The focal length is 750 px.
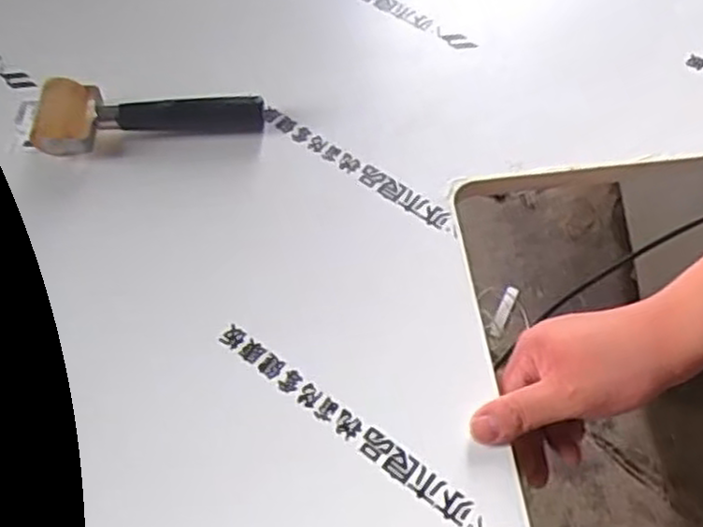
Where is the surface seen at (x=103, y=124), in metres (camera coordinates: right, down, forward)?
(-0.188, -0.105, 0.565)

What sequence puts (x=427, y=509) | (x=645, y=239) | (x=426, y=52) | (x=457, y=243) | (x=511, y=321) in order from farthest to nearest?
(x=511, y=321) > (x=645, y=239) > (x=426, y=52) > (x=457, y=243) > (x=427, y=509)

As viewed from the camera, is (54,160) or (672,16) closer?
(54,160)

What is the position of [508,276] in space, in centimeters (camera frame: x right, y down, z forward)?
(31.9, 2.6, 152.1)

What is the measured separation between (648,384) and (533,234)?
3.643ft

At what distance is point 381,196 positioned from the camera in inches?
21.96

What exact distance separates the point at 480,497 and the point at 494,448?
0.101 ft

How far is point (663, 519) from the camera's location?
4.021ft

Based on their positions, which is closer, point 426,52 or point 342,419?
point 342,419

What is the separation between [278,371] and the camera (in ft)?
1.583

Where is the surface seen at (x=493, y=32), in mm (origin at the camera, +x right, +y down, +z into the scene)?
(126, -205, 663)

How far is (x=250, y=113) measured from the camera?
572 mm

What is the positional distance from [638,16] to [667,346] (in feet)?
1.276

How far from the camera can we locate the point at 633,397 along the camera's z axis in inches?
16.97

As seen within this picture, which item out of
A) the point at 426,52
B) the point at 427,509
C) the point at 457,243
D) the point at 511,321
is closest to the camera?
the point at 427,509

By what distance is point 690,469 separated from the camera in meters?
1.267

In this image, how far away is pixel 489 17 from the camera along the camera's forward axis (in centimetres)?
66.9

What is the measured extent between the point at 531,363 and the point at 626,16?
387mm

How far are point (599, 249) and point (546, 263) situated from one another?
11.8 centimetres

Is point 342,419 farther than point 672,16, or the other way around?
point 672,16

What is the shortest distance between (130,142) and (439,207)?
9.48 inches

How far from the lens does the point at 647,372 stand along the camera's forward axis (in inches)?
16.78

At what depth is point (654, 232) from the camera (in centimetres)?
103.2
